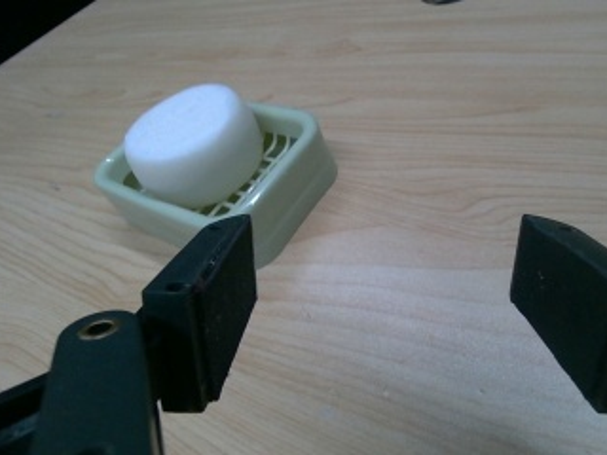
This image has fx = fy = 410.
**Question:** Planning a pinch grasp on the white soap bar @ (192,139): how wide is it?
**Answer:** 63 millimeters

